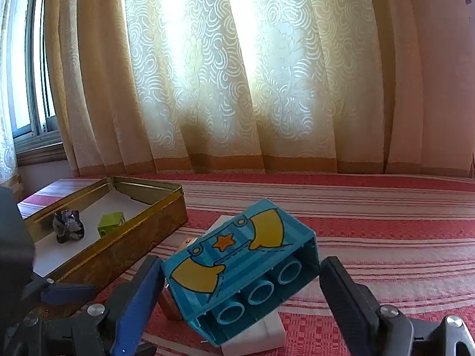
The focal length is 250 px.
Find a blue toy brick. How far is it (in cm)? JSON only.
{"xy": [238, 267], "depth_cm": 9.8}
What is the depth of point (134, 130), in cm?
53.0
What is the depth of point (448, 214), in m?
0.295
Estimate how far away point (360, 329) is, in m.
0.067
